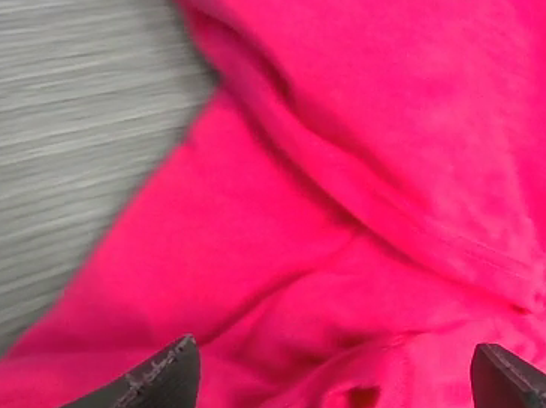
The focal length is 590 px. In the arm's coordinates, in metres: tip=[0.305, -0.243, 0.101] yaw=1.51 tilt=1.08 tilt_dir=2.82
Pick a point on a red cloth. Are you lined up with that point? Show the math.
Red cloth: pixel (362, 217)
Where the gripper would land if it went straight down: (261, 357)
Gap right in the picture ≈ 0.037 m
Gap up in the picture ≈ 0.053 m
Picture right, in the arm's axes = (cos(yaw), sin(yaw)) = (cos(1.51), sin(1.51)) = (0.061, 0.998)
Picture up, in the arm's axes = (-sin(yaw), cos(yaw)) = (-0.998, 0.061)
Move = gap right × picture right + gap up × picture up = 0.037 × (0.061, 0.998) + 0.053 × (-0.998, 0.061) = (-0.051, 0.040) m
Goal = tip + move = (0.305, -0.243) + (-0.051, 0.040) = (0.254, -0.203) m
Distance to move = √((-0.051)² + 0.040²) = 0.065 m
Lined up (within 0.02 m)? 0.065 ≥ 0.02, so no
